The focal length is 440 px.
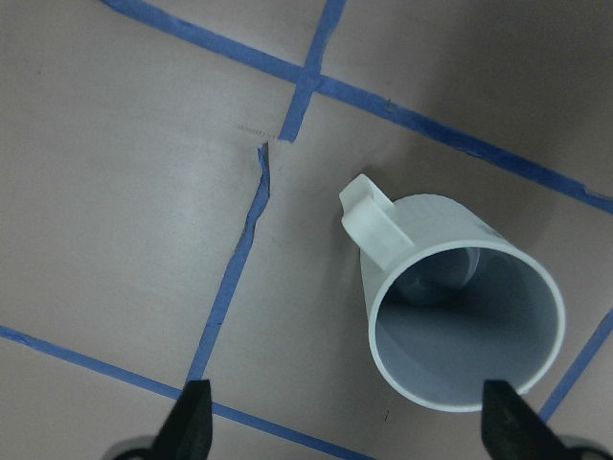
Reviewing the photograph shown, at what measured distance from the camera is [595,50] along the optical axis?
0.792 feet

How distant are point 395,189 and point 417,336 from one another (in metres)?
0.088

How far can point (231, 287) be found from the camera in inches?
11.55

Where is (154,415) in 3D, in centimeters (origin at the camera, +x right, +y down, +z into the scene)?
(-11.4, 13.6, 32.9)

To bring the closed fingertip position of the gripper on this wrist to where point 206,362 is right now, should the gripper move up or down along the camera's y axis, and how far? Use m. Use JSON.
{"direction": "down", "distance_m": 0.034}

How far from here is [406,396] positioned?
7.88 inches

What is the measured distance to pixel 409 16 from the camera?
0.789 ft

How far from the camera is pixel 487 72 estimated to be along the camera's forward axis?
0.810ft

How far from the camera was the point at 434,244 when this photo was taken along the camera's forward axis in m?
0.182

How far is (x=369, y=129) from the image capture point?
0.259 m

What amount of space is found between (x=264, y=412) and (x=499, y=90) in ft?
0.864

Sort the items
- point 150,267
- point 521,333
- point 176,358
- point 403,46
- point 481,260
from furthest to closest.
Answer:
point 176,358
point 150,267
point 481,260
point 403,46
point 521,333

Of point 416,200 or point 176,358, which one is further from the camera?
point 176,358

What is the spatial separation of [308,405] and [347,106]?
20.9 centimetres

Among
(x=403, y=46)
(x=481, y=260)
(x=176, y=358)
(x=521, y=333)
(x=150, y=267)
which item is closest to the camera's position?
(x=521, y=333)

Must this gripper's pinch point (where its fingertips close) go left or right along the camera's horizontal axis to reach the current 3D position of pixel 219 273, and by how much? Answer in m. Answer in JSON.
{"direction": "left", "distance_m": 0.071}

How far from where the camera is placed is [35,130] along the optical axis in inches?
10.49

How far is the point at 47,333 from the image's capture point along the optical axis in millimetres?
310

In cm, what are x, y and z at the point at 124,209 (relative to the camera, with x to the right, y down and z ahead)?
(-11.6, -1.4, 28.0)

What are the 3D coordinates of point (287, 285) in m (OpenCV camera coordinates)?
(-0.014, 0.035, 0.292)

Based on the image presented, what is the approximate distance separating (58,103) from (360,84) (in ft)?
0.580

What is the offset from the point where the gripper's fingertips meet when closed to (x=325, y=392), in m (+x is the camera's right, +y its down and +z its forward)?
(-0.001, 0.057, 0.156)

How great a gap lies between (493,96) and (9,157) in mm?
291

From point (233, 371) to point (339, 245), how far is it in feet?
0.393

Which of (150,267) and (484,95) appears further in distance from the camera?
(150,267)

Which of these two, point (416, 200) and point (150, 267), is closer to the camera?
point (416, 200)

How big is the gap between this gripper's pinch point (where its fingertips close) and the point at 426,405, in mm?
63
